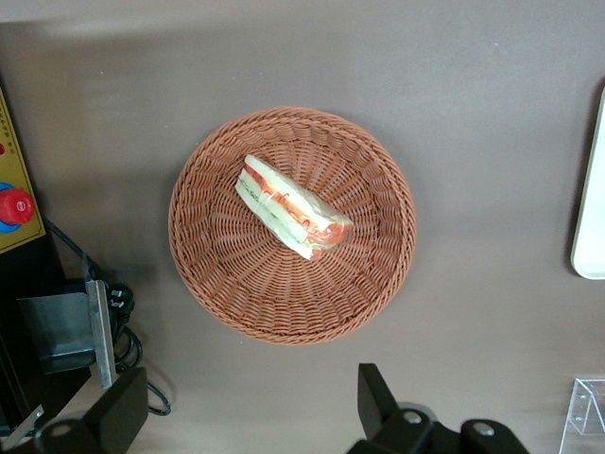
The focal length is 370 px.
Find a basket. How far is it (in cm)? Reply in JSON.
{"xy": [208, 274], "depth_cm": 47.3}
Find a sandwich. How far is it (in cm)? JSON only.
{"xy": [291, 208], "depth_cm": 37.5}
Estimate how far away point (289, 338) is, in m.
0.474
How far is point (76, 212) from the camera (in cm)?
49.0
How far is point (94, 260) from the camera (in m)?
0.510
